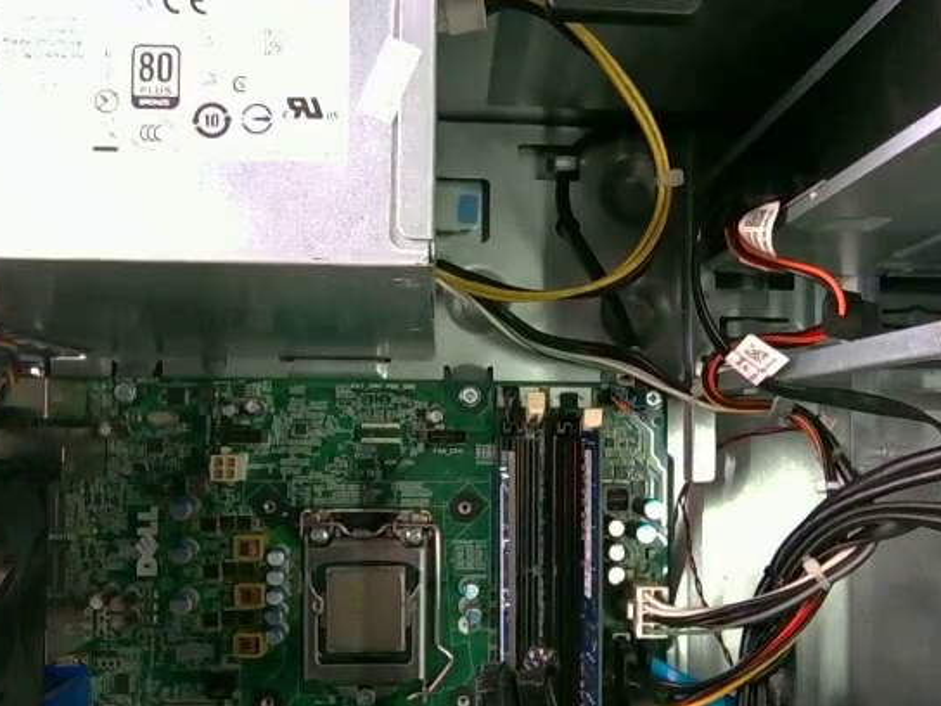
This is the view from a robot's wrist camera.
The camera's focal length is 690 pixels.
Q1. Where along the depth axis is the CPU socket at (372, 561), counting from the camera? No need to be exact. Don't use digits.
A1. twenty-six centimetres

Q2. Judging by the image, how wide do you think the CPU socket at (372, 561) is? No need to be exact. Don't use digits.
A2. five centimetres

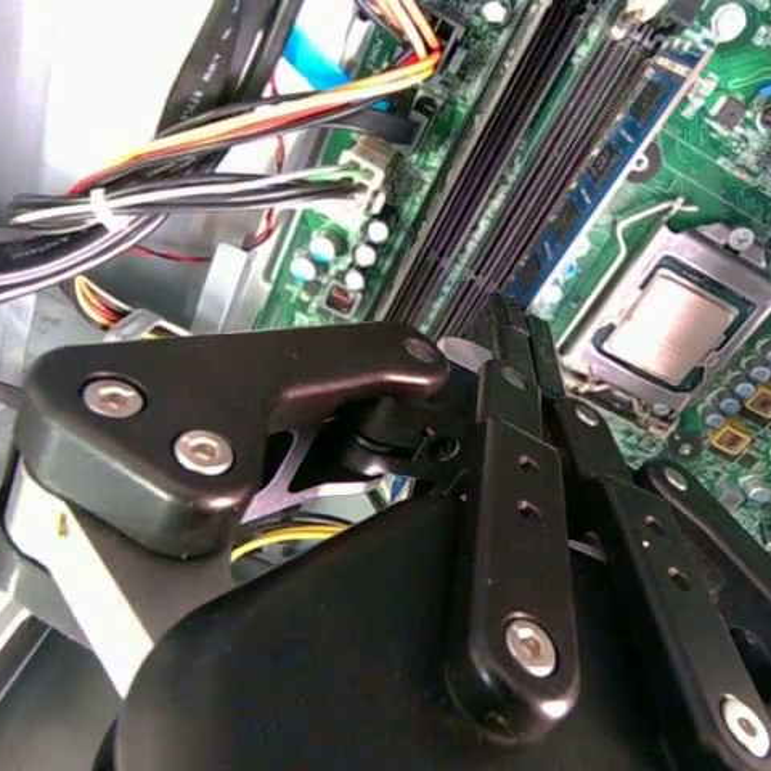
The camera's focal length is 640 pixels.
Q3. Where along the depth axis is the CPU socket at (675, 312), counting from the camera? No need to be exact. Don't use digits.
A3. twenty centimetres

